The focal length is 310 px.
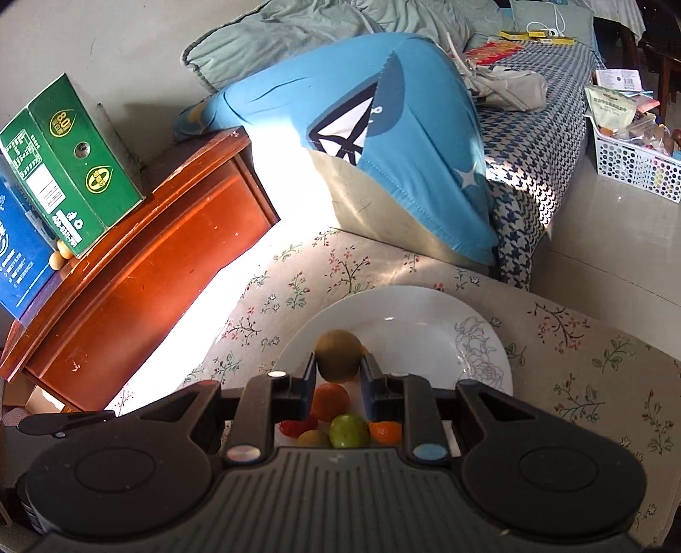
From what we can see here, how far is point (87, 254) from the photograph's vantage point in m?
0.29

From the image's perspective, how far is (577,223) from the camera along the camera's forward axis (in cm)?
67.2

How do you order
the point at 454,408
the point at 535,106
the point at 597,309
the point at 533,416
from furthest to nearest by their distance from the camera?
the point at 597,309, the point at 535,106, the point at 454,408, the point at 533,416

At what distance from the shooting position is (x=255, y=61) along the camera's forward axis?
1.683 ft

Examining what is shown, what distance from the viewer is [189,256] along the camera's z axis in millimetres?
405

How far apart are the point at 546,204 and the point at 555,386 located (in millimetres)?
409

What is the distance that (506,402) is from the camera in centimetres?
7.2

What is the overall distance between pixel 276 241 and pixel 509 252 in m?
0.31

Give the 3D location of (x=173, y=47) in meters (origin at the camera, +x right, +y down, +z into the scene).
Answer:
(-0.397, -0.582, 0.532)

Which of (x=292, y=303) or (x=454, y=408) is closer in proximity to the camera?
(x=454, y=408)

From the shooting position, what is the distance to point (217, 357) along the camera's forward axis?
1.117ft

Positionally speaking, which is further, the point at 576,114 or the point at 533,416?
the point at 576,114

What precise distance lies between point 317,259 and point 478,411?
0.32m

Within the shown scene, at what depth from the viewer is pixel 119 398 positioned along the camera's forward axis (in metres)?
0.35

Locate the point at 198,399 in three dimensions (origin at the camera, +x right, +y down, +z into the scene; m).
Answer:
(-0.037, 0.031, 0.077)

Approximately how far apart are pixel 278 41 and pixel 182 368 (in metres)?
0.66

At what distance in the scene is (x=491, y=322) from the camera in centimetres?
23.9
